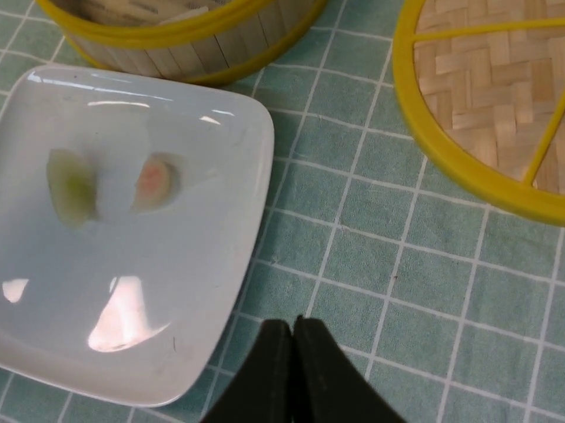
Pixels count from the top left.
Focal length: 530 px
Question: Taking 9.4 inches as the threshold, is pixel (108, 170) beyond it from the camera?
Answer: Yes

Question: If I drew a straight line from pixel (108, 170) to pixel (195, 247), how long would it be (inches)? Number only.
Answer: 3.9

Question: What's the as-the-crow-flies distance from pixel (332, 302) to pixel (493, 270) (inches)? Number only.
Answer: 4.1

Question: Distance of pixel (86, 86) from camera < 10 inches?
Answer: No

